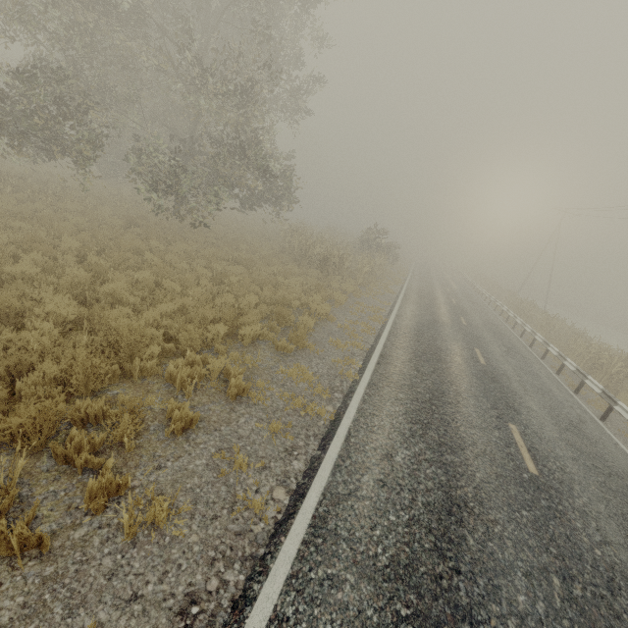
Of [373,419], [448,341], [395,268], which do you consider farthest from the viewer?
[395,268]

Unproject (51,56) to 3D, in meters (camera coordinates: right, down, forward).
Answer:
(-10.24, -10.05, 12.25)

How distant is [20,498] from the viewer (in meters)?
3.26

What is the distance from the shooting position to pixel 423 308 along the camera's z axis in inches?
688

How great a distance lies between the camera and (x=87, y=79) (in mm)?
14211

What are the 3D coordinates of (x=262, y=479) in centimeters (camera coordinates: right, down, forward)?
(-72, 231, 439)

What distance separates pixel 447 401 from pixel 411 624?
17.5 feet

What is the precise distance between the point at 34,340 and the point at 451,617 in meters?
6.75

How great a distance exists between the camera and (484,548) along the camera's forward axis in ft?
13.7

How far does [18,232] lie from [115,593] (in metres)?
10.8

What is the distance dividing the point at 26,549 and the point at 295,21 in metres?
24.0

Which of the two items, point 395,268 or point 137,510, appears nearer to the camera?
point 137,510

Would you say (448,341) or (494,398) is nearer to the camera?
(494,398)

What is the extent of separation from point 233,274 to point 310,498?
893 centimetres

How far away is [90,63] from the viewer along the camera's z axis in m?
13.7

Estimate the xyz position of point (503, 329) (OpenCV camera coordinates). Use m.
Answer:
(11.83, 0.95, 19.56)

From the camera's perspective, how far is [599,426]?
9.71 metres

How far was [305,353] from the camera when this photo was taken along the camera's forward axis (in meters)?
8.38

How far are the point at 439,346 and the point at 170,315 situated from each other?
9241mm

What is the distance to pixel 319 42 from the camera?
19.2 m

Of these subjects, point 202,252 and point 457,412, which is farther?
point 202,252

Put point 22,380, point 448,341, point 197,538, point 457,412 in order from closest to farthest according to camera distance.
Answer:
point 197,538
point 22,380
point 457,412
point 448,341

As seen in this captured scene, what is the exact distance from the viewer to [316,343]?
9172mm
